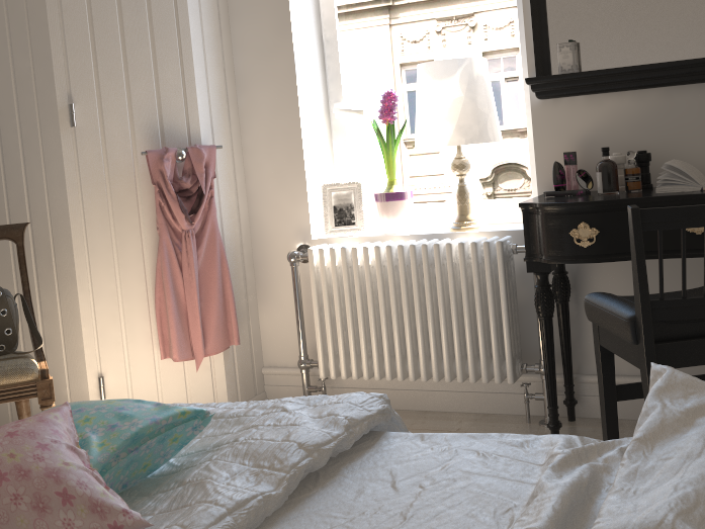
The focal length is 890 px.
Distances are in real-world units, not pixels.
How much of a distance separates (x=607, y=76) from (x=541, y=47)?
0.88 ft

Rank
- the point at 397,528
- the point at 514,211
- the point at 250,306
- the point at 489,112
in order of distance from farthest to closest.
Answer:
the point at 250,306
the point at 514,211
the point at 489,112
the point at 397,528

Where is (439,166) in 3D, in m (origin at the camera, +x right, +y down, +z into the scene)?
(0.36, -0.40, 3.64)

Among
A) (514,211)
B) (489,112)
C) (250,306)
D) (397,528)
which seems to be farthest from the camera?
(250,306)

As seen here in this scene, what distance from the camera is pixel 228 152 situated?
143 inches

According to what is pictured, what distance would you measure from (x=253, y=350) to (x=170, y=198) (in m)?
0.78

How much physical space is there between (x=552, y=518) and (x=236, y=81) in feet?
9.17

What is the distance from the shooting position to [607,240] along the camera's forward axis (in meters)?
2.74

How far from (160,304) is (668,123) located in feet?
6.44

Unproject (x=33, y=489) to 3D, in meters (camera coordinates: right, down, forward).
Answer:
(-0.44, 0.31, 1.28)

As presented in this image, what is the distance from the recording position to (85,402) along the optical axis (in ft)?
5.48

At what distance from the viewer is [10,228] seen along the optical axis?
10.5 ft

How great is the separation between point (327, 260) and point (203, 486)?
2054mm

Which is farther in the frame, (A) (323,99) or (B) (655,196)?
(A) (323,99)

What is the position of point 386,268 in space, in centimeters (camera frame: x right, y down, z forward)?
(13, 1, 341)

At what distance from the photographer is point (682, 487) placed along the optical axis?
3.92 ft

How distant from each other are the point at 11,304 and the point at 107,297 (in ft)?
1.60

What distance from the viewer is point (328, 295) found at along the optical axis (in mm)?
3485

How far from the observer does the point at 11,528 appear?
49.0 inches

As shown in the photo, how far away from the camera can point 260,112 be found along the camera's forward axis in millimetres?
3667

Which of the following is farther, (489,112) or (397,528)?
(489,112)

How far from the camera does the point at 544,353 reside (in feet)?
9.77

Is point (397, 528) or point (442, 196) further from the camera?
point (442, 196)
